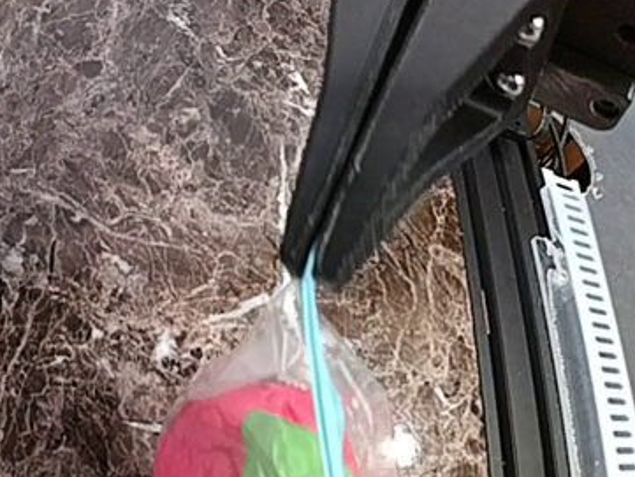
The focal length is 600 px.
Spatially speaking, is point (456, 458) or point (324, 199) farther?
point (456, 458)

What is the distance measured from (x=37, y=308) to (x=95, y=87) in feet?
0.458

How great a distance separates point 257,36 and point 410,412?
265 mm

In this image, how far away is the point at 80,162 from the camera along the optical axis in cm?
29.3

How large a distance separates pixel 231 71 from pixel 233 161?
74 millimetres

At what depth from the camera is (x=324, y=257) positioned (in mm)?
103

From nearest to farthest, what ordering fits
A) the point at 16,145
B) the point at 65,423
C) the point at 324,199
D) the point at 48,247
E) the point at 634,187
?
1. the point at 324,199
2. the point at 65,423
3. the point at 48,247
4. the point at 16,145
5. the point at 634,187

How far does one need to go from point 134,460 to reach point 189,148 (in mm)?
169

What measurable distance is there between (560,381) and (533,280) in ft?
0.227

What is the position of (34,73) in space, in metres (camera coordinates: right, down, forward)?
(-0.162, -0.095, 0.312)

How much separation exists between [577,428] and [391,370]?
12.5 cm

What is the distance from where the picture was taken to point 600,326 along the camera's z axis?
372 millimetres

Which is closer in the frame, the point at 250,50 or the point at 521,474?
the point at 521,474

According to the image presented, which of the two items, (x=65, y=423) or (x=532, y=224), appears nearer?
(x=65, y=423)

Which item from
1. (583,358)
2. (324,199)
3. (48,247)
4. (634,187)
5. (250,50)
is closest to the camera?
(324,199)

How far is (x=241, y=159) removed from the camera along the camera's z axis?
0.334 metres

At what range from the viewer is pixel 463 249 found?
1.190 ft

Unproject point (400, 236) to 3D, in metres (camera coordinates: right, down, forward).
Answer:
(0.048, -0.001, 0.347)

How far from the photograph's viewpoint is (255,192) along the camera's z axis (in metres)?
0.326

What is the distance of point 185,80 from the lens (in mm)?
351

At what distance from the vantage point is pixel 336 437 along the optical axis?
10.0cm

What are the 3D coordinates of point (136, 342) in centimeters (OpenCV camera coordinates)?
(-8.0, 4.5, 25.6)

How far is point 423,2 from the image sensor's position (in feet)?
0.339
